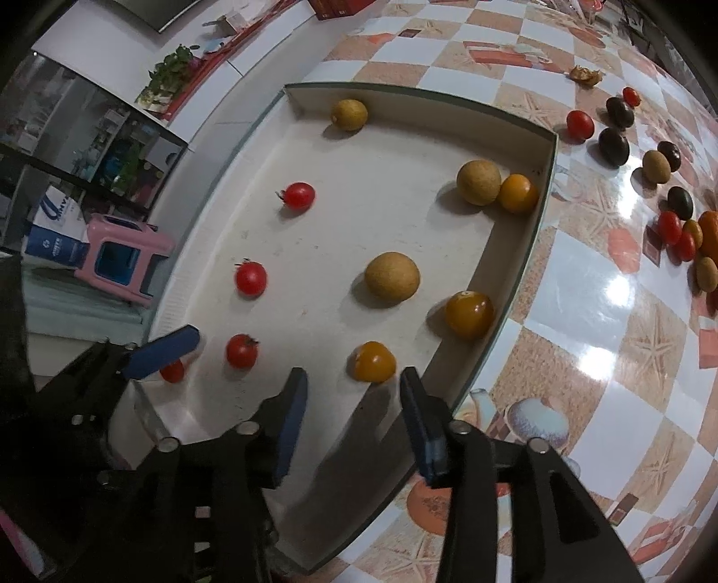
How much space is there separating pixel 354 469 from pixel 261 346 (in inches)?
3.74

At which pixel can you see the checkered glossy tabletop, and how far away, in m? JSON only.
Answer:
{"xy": [584, 314], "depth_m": 0.111}

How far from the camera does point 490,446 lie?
0.066 meters

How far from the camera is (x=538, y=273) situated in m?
0.124

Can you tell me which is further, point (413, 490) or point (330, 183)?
point (330, 183)

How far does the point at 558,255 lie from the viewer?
0.397 feet

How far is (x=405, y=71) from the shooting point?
0.176 meters

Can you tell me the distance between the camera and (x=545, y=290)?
12.2 centimetres

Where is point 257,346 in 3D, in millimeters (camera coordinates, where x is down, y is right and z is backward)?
(26, -61, -169)

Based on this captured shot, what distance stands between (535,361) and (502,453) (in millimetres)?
71

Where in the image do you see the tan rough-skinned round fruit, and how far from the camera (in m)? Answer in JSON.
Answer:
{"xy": [391, 281], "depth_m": 0.125}

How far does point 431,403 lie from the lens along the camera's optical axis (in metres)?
0.092

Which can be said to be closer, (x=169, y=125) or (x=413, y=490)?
(x=413, y=490)

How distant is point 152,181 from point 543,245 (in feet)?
5.718

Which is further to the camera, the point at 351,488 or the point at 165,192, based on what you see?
the point at 165,192

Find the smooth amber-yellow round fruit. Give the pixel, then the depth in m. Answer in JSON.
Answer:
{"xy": [374, 361], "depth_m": 0.129}

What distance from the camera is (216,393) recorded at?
17.9 centimetres

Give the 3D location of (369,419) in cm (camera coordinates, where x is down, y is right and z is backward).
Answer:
(6.1, 0.9, -14.0)

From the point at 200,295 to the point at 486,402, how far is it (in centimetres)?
21.6

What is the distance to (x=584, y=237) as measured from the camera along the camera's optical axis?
4.55 inches
